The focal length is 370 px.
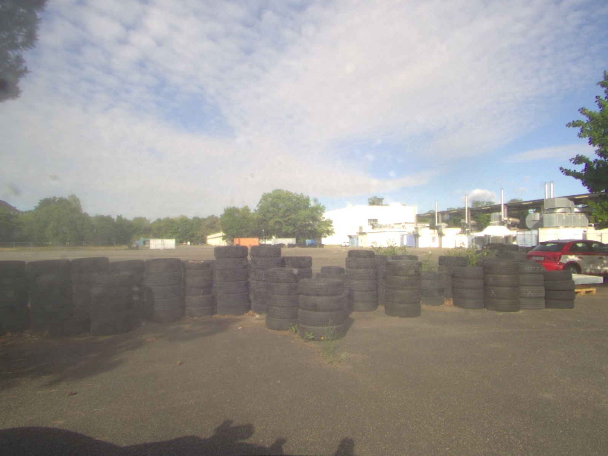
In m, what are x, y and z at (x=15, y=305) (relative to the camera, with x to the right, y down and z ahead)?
(-4.80, 1.24, 5.91)

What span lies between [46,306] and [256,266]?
11.9 feet

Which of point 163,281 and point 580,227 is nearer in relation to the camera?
point 163,281

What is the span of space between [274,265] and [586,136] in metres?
8.08

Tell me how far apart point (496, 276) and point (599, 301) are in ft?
12.4

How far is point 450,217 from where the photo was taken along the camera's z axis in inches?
3106

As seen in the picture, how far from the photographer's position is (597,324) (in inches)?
273

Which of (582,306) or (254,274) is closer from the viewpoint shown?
(254,274)

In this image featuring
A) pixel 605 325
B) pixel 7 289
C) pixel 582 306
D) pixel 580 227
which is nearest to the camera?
pixel 7 289

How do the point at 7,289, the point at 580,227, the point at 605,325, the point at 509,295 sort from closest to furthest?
1. the point at 7,289
2. the point at 605,325
3. the point at 509,295
4. the point at 580,227

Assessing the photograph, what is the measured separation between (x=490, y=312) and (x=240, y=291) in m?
5.27

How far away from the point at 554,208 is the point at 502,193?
9.90m

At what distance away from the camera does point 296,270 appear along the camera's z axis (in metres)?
6.22

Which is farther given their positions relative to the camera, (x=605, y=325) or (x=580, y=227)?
(x=580, y=227)

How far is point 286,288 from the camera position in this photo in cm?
590

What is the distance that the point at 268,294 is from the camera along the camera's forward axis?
19.7 ft

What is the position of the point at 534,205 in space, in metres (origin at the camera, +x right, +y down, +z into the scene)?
(36.01, -3.42, 60.74)

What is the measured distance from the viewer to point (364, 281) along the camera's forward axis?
7554 mm

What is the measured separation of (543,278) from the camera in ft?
27.5

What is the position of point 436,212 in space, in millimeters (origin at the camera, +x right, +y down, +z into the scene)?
(26118, -2988, 75442)

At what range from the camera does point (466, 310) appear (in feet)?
27.0

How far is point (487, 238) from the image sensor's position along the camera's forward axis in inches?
2496

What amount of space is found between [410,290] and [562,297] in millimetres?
3777
